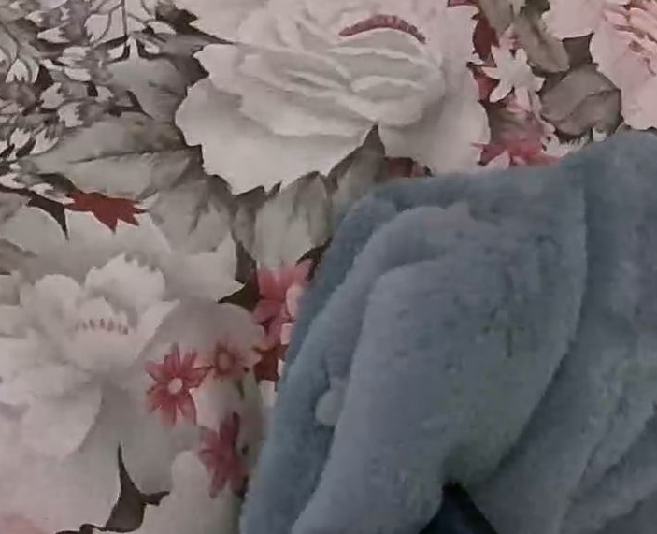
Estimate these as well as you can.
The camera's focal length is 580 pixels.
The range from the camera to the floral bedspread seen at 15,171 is 12.3 centimetres.
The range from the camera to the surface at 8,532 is 9.3 centimetres.
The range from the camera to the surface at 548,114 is 17.6 centimetres.
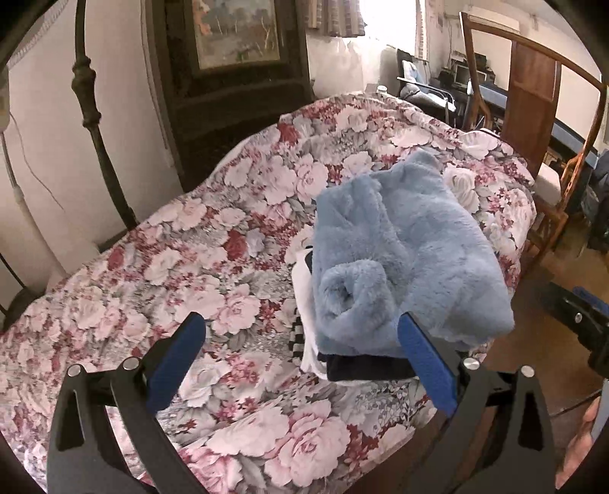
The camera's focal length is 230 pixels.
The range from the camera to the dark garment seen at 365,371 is 19.0 centimetres.
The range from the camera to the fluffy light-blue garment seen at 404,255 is 18.7 centimetres.
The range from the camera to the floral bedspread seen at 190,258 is 49.2 centimetres.
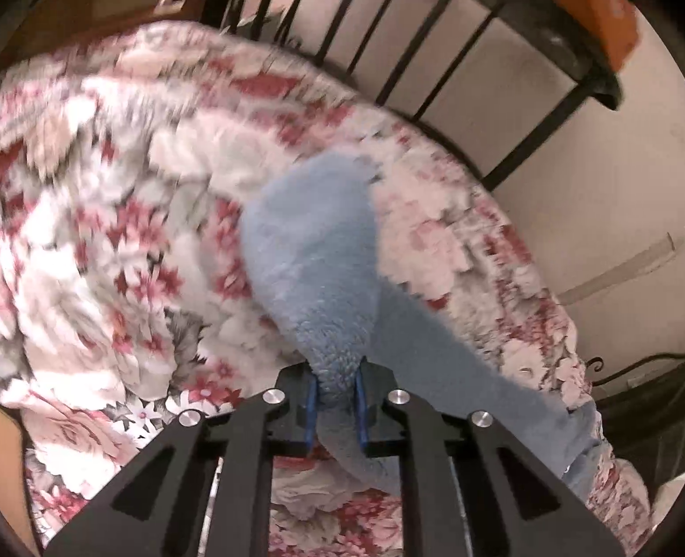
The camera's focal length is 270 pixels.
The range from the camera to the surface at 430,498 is 4.0 centimetres.
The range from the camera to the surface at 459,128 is 54.8 centimetres.
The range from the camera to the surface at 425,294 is 19.6 centimetres.
